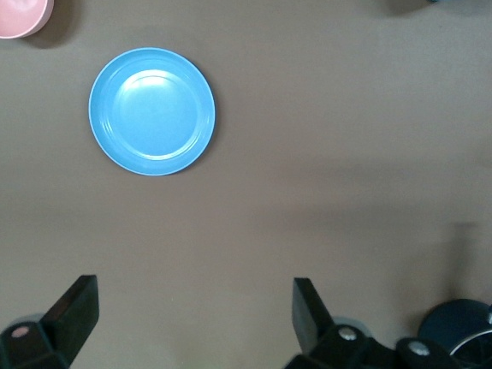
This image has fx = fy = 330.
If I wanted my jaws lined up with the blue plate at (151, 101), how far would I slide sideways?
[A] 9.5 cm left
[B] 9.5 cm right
[A] 9.5 cm left

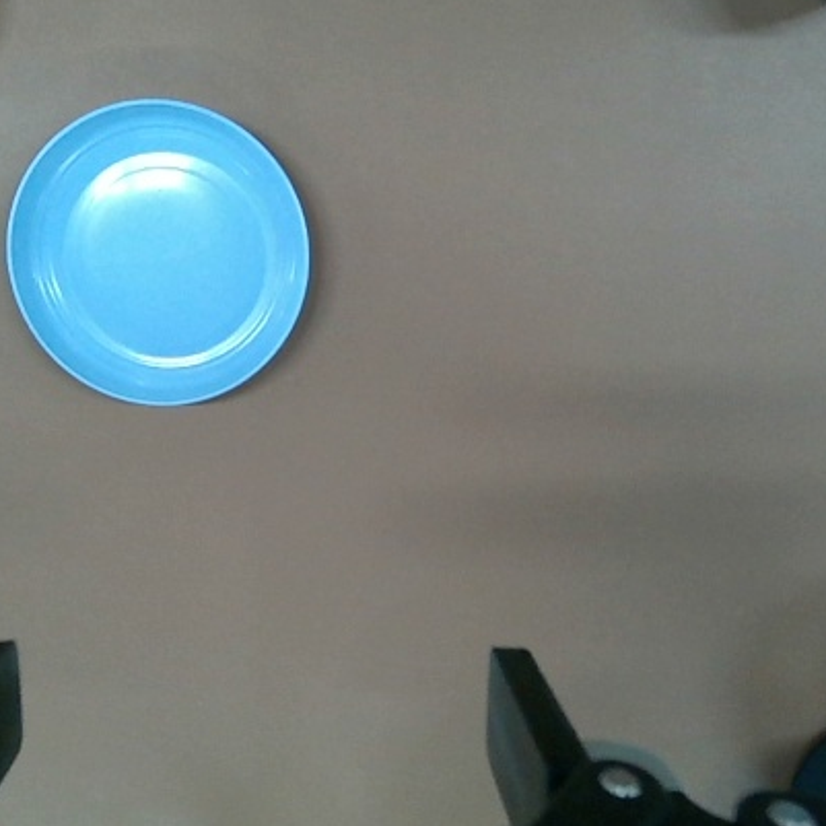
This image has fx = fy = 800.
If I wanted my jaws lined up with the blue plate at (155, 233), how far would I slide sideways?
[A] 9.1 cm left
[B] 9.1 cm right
[A] 9.1 cm left

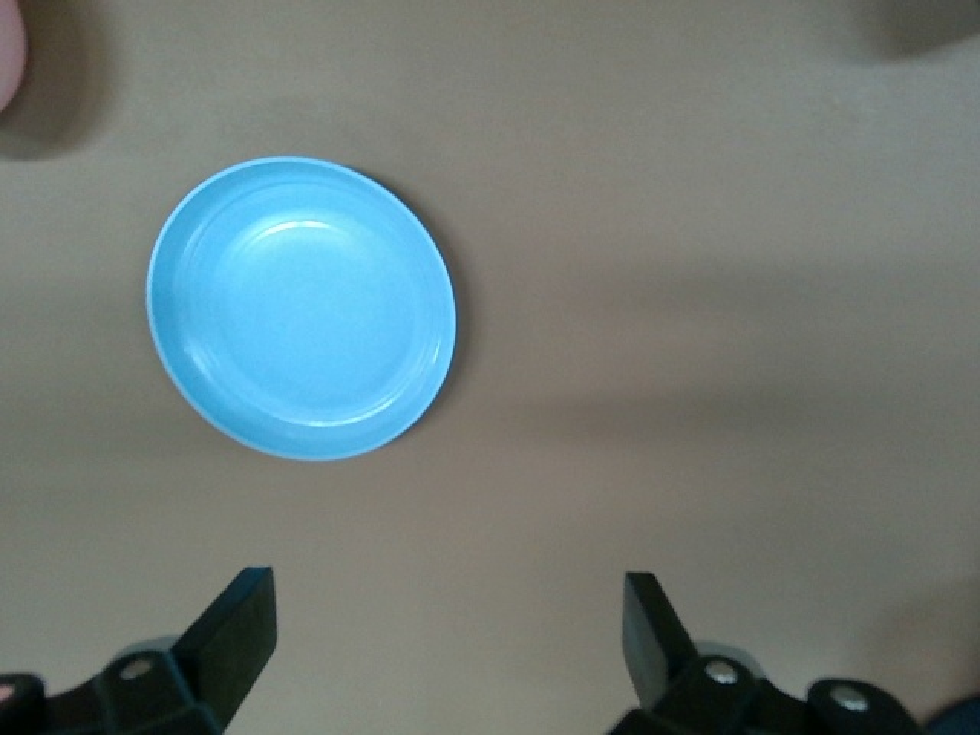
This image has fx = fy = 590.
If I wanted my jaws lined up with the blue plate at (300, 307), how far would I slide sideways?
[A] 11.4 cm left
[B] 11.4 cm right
[A] 11.4 cm left

